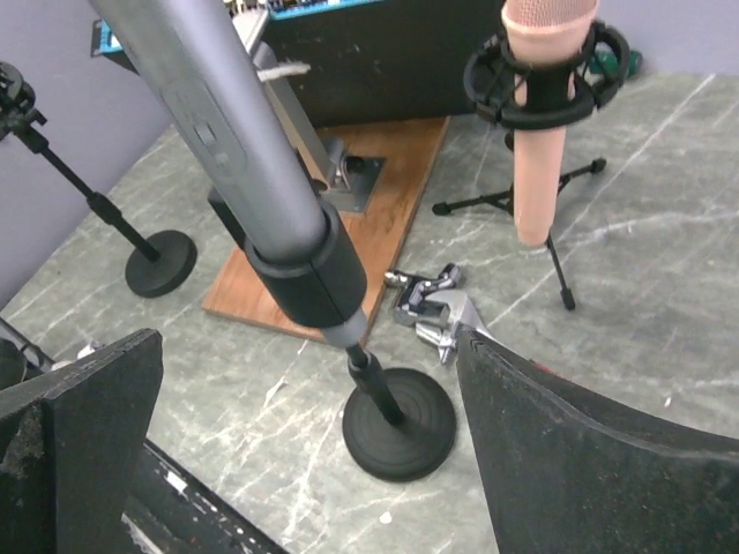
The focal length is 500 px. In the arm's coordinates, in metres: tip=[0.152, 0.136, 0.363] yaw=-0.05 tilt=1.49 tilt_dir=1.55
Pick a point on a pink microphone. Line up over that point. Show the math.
Pink microphone: at (549, 23)
Going straight down, the gripper lands at: (455, 524)
Gap right in the image ~ 0.116 m
Gap up in the image ~ 0.193 m
Image right, in the arm's axes = (cos(yaw), sin(yaw)) = (cos(-0.05), sin(-0.05)) = (0.999, -0.050)
Image up, in the arm's axes = (-sin(yaw), cos(yaw)) = (0.050, 0.999)
Move = gap right * image right + gap up * image up = 0.116 * (0.999, -0.050) + 0.193 * (0.050, 0.999) = (0.126, 0.187) m
Target = tip + move = (0.152, 0.136) + (0.126, 0.187) = (0.278, 0.323) m
Distance to move = sqrt(0.126**2 + 0.187**2) = 0.225 m
Lined up to begin with (within 0.02 m)? 0.225 >= 0.02, so no
